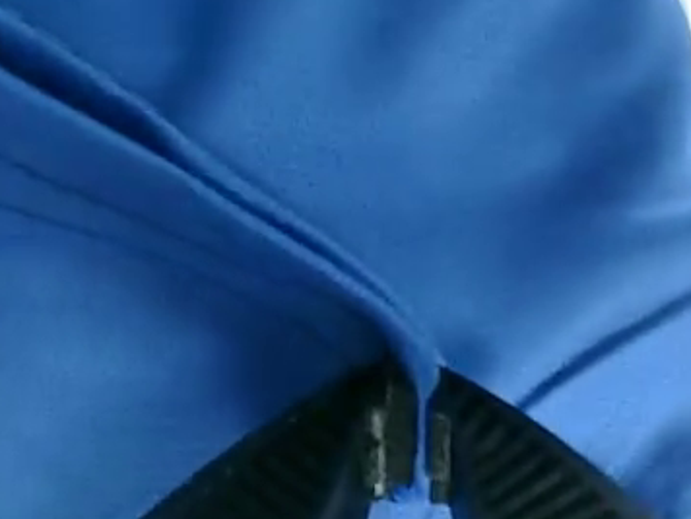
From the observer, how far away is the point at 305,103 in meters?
0.13

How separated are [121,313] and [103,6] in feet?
0.15

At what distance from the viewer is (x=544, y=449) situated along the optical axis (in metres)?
0.11

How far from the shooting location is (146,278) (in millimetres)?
141

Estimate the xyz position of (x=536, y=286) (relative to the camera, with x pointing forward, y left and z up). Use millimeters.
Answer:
(139, -31, -4)

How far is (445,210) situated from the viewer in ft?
0.45

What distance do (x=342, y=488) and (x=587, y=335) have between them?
0.181 feet

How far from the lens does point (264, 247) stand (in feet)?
0.44

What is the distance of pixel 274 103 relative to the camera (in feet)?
0.43

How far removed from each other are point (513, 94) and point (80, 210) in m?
0.07

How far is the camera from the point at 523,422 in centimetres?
11.4

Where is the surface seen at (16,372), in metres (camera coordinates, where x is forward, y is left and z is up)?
(0.143, 0.050, -0.017)

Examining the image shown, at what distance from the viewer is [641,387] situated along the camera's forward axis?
14.6 cm

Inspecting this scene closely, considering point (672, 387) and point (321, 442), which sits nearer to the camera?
point (321, 442)

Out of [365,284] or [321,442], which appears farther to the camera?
[365,284]

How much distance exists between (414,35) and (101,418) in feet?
0.25

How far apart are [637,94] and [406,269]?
1.78 inches

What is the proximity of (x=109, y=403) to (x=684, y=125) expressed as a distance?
101mm

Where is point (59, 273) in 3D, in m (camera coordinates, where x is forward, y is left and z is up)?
(0.140, 0.043, -0.002)

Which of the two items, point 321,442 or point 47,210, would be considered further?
point 47,210

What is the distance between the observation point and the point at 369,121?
0.13 meters
